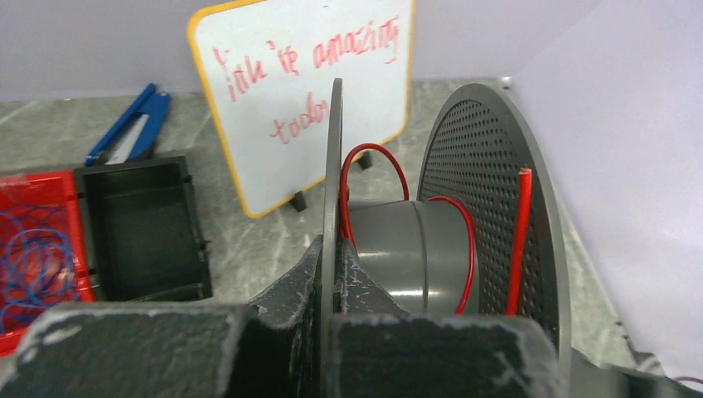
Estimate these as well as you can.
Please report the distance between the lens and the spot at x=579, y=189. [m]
0.83 m.
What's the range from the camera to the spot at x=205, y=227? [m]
0.52 m.
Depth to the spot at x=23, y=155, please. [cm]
46 cm.
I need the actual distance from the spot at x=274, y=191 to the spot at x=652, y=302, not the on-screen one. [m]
0.81 m.
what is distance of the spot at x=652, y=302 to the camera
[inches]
29 in.
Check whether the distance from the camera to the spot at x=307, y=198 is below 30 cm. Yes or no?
No.
